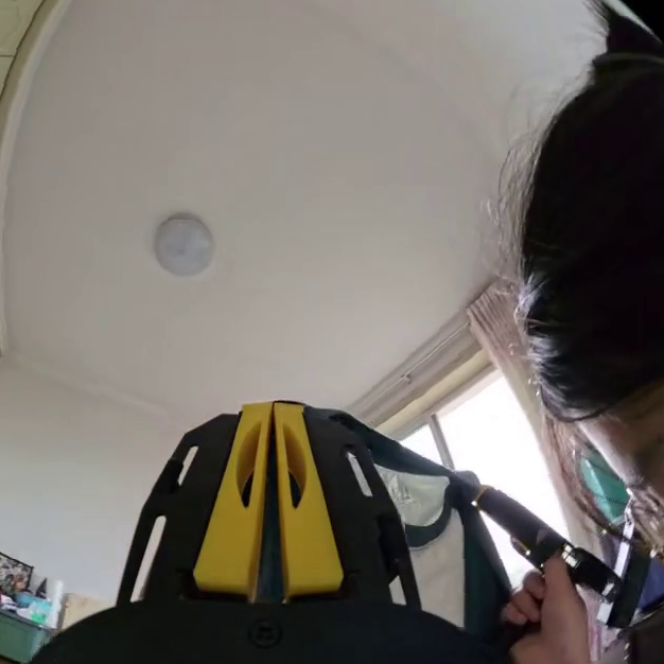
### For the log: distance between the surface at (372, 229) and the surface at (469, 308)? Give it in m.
1.16 m

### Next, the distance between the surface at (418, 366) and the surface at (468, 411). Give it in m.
0.63 m

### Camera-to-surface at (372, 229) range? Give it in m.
1.87 m

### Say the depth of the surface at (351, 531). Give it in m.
0.06 m

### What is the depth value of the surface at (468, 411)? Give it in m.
2.62 m

